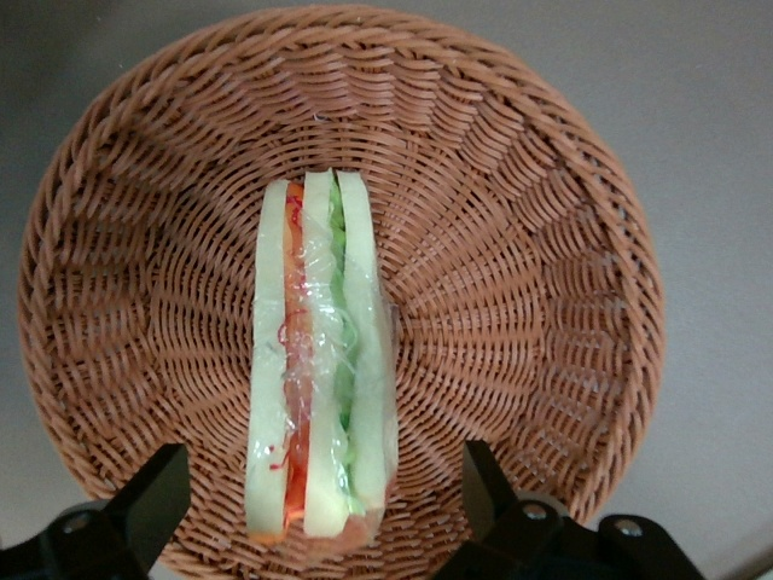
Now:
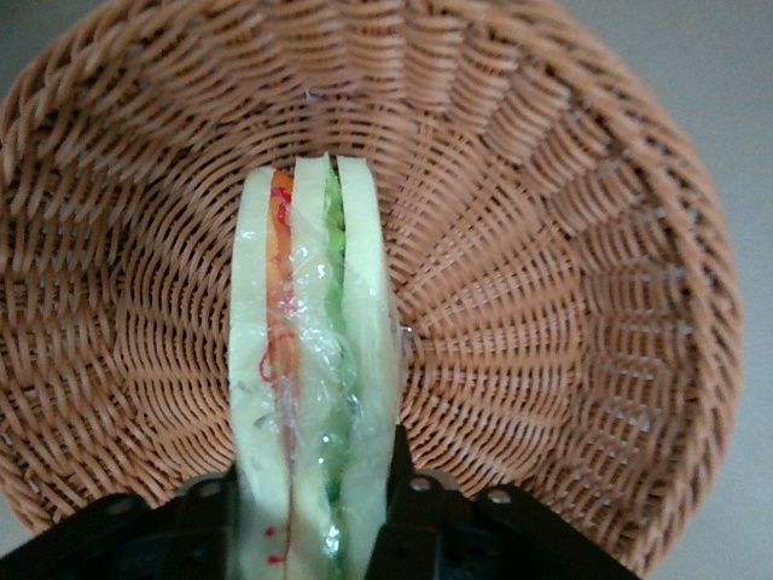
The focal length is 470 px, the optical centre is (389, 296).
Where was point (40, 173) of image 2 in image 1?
[100, 182]
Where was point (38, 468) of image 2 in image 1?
[87, 430]
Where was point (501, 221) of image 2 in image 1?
[475, 220]
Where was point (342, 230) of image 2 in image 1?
[343, 229]
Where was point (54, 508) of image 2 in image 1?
[101, 465]
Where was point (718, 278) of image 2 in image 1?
[643, 263]
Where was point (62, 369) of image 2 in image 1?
[106, 347]
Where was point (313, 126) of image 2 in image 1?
[320, 143]
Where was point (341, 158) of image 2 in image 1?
[340, 173]
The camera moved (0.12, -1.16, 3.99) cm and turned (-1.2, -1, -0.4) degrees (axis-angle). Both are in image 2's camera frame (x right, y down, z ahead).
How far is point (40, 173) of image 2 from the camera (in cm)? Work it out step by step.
Match in image 1: (100, 182)
Lens distortion: small
With the camera's turn undone = (100, 182) rotated by (1.2, 1, 0.4) degrees = (111, 171)
Disparity in x = 111 - 40 = 71 px
Pixels from centre = 111 - 389 = -278 px
Depth = (focal length · move right - pixels from centre · move ahead) / disparity = (470 · 0.12 - (-278) · 3.99) / 71 = (56.4 - (-1109.22)) / 71 = 1165.62 / 71 = 16.4 cm
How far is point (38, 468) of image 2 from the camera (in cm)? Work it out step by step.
Match in image 1: (87, 430)
Lens distortion: small
With the camera's turn undone = (87, 430) rotated by (1.2, 1, 0.4) degrees = (99, 416)
Disparity in x = 99 - 38 = 61 px
Pixels from centre = 99 - 389 = -290 px
Depth = (focal length · move right - pixels from centre · move ahead) / disparity = (470 · 0.12 - (-290) · 3.99) / 61 = (56.4 - (-1157.1)) / 61 = 1213.5 / 61 = 19.9 cm
